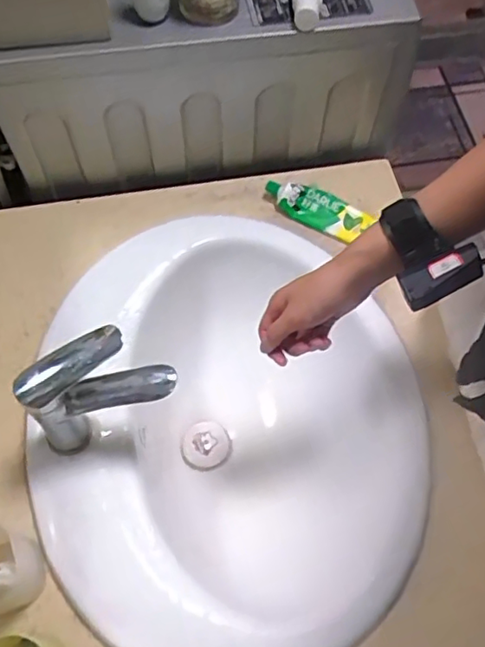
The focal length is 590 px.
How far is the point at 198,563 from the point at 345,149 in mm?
611

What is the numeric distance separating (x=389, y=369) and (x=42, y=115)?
1.802ft

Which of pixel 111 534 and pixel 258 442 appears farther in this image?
pixel 258 442

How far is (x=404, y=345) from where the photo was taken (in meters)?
0.734

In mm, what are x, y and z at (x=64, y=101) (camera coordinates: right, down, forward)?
(-225, -282, 744)

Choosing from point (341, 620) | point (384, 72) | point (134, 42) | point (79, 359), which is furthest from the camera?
point (384, 72)

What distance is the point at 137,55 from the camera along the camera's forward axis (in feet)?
2.266

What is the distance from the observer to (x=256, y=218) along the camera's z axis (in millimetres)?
840

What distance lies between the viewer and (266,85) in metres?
0.755

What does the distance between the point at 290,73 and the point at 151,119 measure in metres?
0.191

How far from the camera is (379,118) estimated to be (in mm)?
837

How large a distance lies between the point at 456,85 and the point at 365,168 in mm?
1315

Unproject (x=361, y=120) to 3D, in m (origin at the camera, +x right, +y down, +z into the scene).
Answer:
(0.172, -0.292, 0.841)

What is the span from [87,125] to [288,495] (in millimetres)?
554

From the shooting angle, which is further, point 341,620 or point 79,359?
point 341,620

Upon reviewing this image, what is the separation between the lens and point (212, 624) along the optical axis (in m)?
0.618

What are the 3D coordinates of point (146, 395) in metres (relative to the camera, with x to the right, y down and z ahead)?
(-0.094, 0.070, 0.589)

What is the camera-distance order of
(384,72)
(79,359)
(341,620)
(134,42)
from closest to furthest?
(79,359)
(341,620)
(134,42)
(384,72)

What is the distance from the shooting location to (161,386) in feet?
1.942

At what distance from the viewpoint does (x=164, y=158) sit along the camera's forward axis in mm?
840

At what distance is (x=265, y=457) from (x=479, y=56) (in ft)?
5.812

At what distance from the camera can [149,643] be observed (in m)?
0.607

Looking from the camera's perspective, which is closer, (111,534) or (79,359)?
(79,359)
